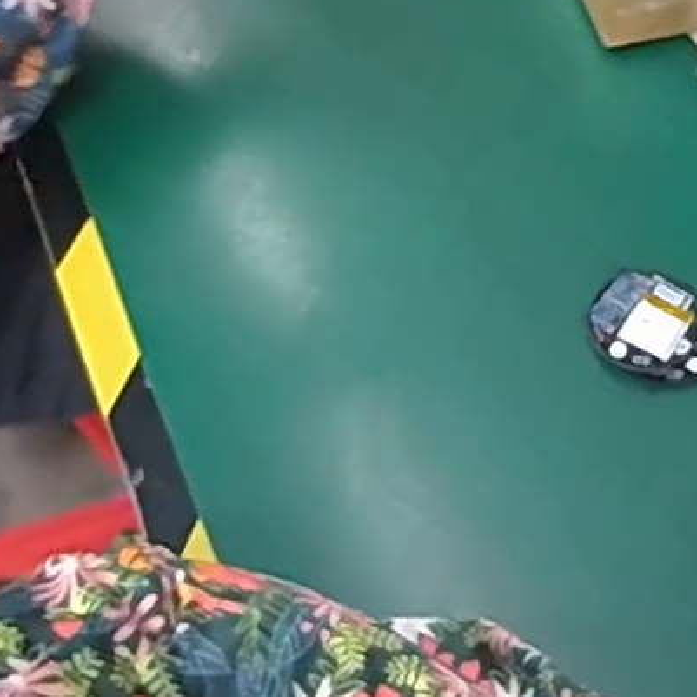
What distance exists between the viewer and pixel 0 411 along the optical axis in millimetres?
764

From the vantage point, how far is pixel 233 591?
0.308m

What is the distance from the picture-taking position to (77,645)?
272mm

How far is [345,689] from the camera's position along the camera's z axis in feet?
0.953

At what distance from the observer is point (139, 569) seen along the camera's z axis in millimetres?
302

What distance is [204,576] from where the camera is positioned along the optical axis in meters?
0.310

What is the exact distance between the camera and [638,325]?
15.39 inches
